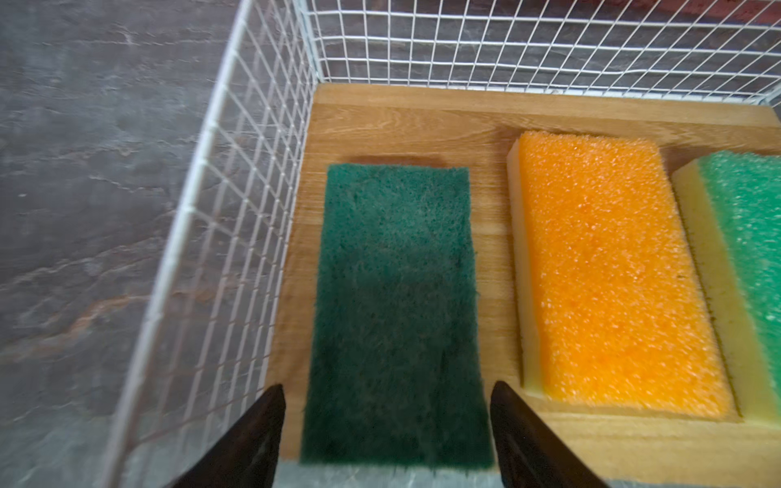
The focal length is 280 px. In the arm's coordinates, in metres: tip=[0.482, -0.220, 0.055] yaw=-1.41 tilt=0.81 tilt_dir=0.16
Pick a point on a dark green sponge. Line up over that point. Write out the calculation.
Dark green sponge: at (393, 295)
Going straight down, the gripper lands at: (384, 395)
Offset right in the picture ~ 0.004 m
Offset up in the picture ~ 0.036 m
Picture right, in the arm's axes = (cos(yaw), sin(yaw)) = (cos(-1.41), sin(-1.41)) = (0.160, -0.987)
Picture up, in the arm's axes = (-sin(yaw), cos(yaw)) = (0.987, 0.160)
Move = offset right * picture right + offset up * picture up = 0.004 * (0.160, -0.987) + 0.036 * (0.987, 0.160) = (0.036, 0.002) m
New position = tip + move = (0.482, -0.220) + (0.036, 0.002) = (0.518, -0.218) m
Length of the move = sqrt(0.036**2 + 0.002**2) = 0.036 m
Lined up to begin with (within 0.02 m)? 0.036 >= 0.02, so no
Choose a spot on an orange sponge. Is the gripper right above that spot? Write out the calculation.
Orange sponge: at (609, 270)
Going straight down, the gripper lands at: (384, 395)
Offset right in the picture ~ 0.096 m
Offset up in the picture ~ 0.045 m
Picture right, in the arm's axes = (cos(yaw), sin(yaw)) = (cos(-1.41), sin(-1.41)) = (0.160, -0.987)
Picture up, in the arm's axes = (-sin(yaw), cos(yaw)) = (0.987, 0.160)
Move = offset right * picture right + offset up * picture up = 0.096 * (0.160, -0.987) + 0.045 * (0.987, 0.160) = (0.060, -0.088) m
New position = tip + move = (0.482, -0.220) + (0.060, -0.088) = (0.542, -0.308) m
Length of the move = sqrt(0.060**2 + (-0.088)**2) = 0.107 m
Lined up (within 0.02 m)? 0.107 >= 0.02, so no
